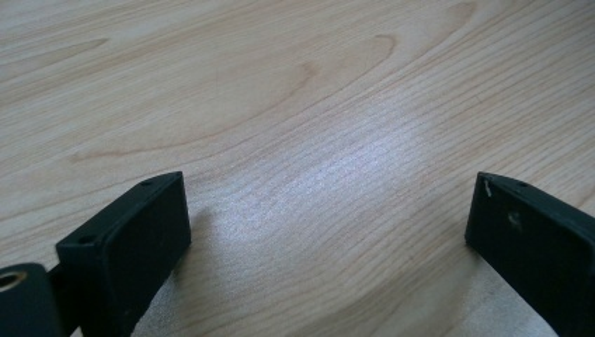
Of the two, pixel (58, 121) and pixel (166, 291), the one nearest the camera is pixel (166, 291).
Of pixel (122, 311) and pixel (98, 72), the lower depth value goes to pixel (122, 311).
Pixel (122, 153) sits 112 mm from the camera.
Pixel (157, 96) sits 124 mm from the camera.
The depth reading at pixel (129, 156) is 111 mm.
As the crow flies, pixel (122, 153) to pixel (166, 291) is 53 mm.
